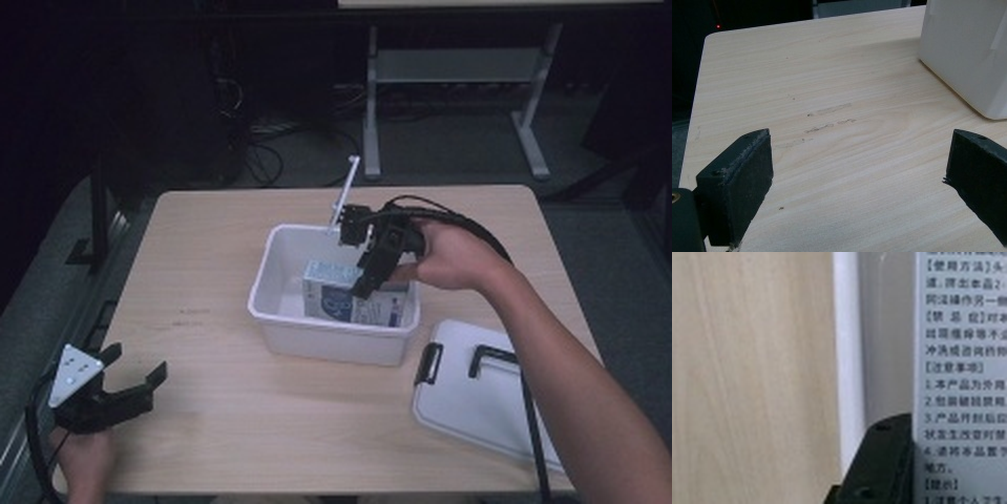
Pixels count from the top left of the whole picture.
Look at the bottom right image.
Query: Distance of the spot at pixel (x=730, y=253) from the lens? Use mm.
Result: I'd say 302 mm.
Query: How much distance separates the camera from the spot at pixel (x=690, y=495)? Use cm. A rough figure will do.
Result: The depth is 30 cm.
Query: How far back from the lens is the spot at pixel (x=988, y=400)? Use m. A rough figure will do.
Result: The camera is 0.09 m from the spot at pixel (x=988, y=400).
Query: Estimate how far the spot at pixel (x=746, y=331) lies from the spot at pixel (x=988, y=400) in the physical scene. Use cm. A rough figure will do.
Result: Somewhere around 22 cm.
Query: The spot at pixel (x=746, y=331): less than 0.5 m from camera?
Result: Yes
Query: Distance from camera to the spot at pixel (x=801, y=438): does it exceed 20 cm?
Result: Yes
